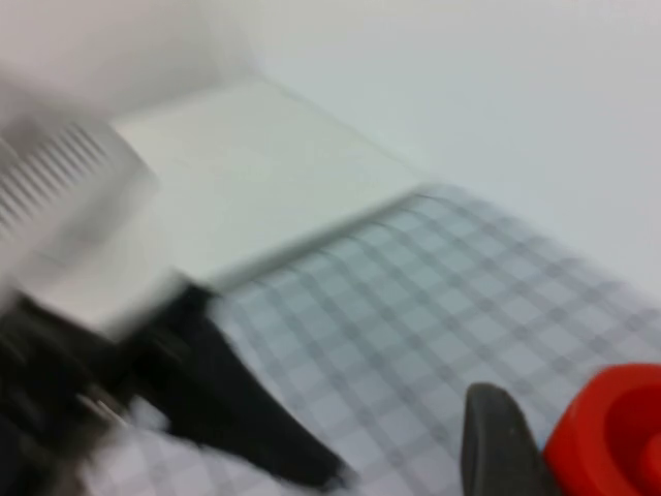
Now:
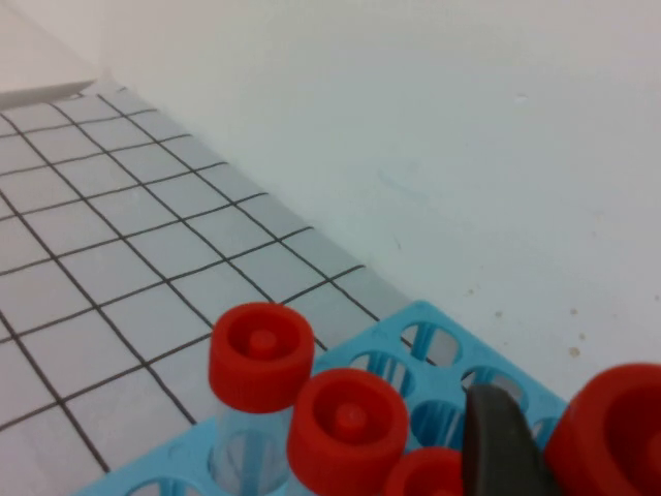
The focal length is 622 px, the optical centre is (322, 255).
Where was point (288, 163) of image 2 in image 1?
[598, 239]
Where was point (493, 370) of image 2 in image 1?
out of view
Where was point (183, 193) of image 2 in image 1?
[522, 266]
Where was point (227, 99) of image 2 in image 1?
[544, 197]
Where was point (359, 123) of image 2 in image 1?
[653, 217]
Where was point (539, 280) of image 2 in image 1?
out of view
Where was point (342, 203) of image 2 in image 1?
[645, 267]
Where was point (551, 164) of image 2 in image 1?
out of view
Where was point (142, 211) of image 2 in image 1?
[499, 283]
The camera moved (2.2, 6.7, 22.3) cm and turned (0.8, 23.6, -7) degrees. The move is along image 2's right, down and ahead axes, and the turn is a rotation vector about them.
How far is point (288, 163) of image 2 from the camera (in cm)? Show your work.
Same point in image 1: (598, 239)
Lens distortion: small
With the camera's turn undone = (598, 239) rotated by (-0.8, -23.6, 7) degrees = (326, 265)
Parallax in y = 265 - 163 = 102 px
Pixels from centre = 265 - 255 = 10 px
Depth = (focal length * move down - pixels from centre * move ahead) / parallax = (622 * 6.7 - 10 * 22.3) / 102 = (4167.4 - 223) / 102 = 3944.4 / 102 = 38.7 cm
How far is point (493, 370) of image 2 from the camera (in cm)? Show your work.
Same point in image 1: out of view, so can't triangulate
Depth: about 24.8 cm
